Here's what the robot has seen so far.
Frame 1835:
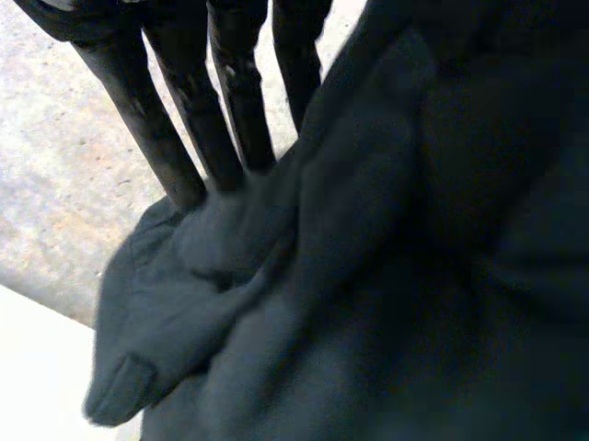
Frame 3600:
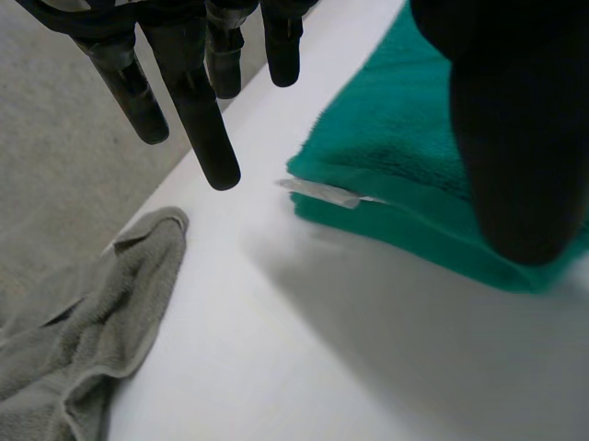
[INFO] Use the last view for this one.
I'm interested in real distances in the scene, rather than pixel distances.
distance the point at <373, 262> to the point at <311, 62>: 35 cm
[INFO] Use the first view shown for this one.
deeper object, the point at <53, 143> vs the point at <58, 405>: The point at <53, 143>
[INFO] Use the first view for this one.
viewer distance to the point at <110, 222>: 42 cm
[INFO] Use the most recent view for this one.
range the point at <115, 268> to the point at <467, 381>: 31 cm
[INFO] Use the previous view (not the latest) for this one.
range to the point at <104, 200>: 41 cm
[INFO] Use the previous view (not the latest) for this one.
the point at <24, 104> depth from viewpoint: 39 cm
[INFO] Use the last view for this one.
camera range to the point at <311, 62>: 46 cm
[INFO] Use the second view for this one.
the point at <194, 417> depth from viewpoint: 21 cm
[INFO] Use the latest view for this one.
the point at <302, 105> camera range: 39 cm
